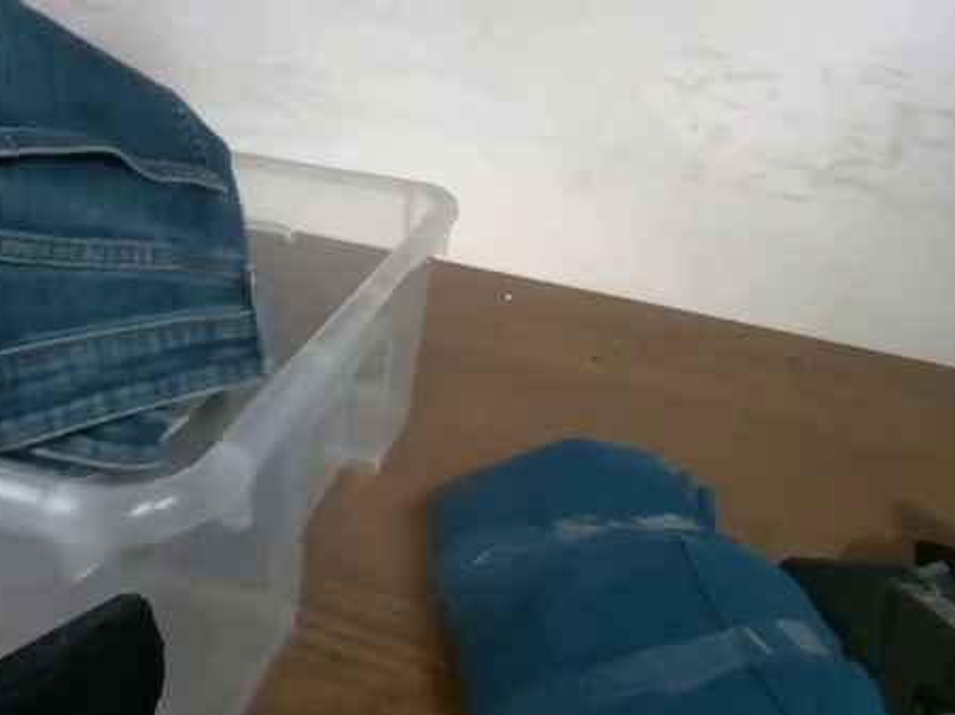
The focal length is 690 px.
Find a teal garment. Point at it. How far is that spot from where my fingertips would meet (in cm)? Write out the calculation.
Where the fingertips would meet: at (486, 632), depth ≈ 9.5 cm
Teal garment: at (648, 648), depth ≈ 22.3 cm
Ahead = object depth − fingertip depth = 22.3 − 9.5 = 12.8 cm
Right of the fingertips ≈ 5.2 cm
Down from the fingertips ≈ 5.3 cm
Total distance = √(ahead² + right² + down²) = √(12.8² + 5.2² + 5.3²) = 14.8 cm
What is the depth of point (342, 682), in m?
0.275
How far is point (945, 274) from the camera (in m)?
0.545
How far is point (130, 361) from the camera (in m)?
0.307
